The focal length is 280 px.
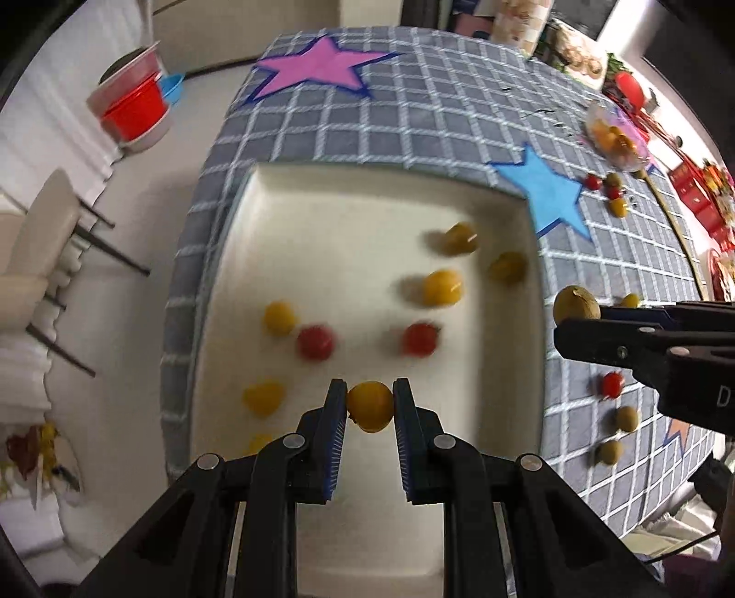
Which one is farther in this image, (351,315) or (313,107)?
(313,107)

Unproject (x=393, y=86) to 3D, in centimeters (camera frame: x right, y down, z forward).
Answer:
(2.7, -26.7, 25.3)

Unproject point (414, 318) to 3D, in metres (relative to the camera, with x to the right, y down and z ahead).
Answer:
(0.029, 0.003, 0.183)

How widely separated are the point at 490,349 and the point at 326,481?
148 millimetres

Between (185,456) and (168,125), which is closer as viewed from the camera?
(185,456)

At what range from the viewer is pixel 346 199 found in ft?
0.672

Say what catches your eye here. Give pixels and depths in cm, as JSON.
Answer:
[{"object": "white tray", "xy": [294, 221], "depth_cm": 19.8}, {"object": "yellow cherry tomato", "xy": [370, 406], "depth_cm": 10.9}, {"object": "table", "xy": [437, 106], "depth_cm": 24.5}]

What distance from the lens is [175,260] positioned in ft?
0.619

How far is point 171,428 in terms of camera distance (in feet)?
0.516

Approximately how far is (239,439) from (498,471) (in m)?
0.155

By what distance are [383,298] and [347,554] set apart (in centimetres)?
17.9

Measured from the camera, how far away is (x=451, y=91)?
25.8cm

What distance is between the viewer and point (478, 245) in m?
0.201

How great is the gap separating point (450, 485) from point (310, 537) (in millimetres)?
142

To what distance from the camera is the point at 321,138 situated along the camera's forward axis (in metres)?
0.224

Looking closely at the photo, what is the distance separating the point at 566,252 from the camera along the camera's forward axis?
20.8 cm

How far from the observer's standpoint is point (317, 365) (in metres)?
0.171

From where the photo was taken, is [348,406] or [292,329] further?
[292,329]
